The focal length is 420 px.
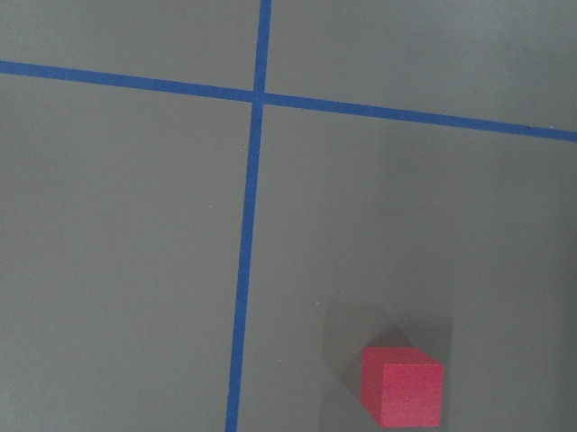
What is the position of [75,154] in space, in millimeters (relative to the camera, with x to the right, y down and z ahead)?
(-171, -51, 335)

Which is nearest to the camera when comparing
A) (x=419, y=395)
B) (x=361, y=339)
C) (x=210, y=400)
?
(x=419, y=395)

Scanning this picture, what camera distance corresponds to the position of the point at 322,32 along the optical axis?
0.375 metres

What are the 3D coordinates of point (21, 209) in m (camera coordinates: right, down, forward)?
(-0.210, -0.007, 0.327)

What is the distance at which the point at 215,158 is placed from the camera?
356 mm

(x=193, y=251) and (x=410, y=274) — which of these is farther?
(x=410, y=274)

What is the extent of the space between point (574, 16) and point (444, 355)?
1.210 feet

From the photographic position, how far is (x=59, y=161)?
0.333 m

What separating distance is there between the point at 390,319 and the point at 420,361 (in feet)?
0.173

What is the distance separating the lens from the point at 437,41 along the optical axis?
0.396 meters

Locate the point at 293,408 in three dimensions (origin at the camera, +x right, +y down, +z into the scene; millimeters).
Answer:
(4, 167, 367)

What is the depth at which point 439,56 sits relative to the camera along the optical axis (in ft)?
1.300

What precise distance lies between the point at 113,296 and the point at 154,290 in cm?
3.3

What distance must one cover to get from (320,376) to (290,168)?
187 millimetres

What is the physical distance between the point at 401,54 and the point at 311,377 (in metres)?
0.306

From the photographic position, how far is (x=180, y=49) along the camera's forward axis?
1.152 ft

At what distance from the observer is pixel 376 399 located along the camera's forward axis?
0.336m

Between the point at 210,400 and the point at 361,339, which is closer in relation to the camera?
the point at 210,400

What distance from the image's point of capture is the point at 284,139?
14.47 inches

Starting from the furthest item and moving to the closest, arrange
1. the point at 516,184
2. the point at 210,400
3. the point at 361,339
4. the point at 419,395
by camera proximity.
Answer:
the point at 516,184 → the point at 361,339 → the point at 210,400 → the point at 419,395

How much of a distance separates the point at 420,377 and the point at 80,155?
1.063 feet

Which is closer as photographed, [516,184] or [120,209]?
[120,209]

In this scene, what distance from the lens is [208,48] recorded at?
0.356m
